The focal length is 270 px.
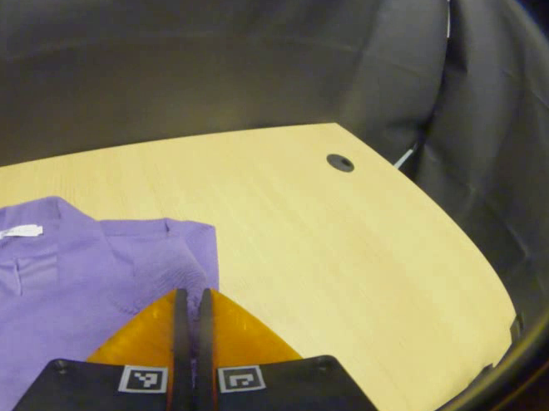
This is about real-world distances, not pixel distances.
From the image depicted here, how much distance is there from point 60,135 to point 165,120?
0.546 ft

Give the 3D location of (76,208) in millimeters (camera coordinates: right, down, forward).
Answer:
(-219, 9, 240)

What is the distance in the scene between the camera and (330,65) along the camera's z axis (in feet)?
1.391

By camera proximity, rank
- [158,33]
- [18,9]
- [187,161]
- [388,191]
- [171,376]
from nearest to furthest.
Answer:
[171,376]
[18,9]
[158,33]
[187,161]
[388,191]

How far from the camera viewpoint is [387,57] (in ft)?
1.427

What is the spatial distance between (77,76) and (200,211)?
25.5cm

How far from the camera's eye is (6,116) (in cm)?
19.5

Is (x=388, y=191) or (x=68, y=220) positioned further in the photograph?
(x=388, y=191)

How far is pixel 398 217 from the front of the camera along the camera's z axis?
39.9cm

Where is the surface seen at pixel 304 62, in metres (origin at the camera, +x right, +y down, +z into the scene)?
(0.069, -0.272, 0.399)

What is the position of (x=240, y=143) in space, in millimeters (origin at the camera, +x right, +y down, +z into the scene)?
(-54, -119, 435)

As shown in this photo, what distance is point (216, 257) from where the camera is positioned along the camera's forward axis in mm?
254

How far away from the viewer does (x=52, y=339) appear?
11.9 centimetres

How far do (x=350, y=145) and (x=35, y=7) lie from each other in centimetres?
59.6

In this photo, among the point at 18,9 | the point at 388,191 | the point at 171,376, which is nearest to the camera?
the point at 171,376

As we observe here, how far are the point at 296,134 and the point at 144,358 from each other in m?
0.499

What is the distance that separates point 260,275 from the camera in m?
0.266

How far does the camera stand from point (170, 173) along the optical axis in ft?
1.100

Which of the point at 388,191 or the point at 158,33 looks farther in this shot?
the point at 388,191

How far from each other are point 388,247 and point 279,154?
0.242m

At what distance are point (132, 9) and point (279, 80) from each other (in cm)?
27.0

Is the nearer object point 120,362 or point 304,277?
point 120,362

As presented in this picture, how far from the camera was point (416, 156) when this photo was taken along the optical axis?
66.0cm
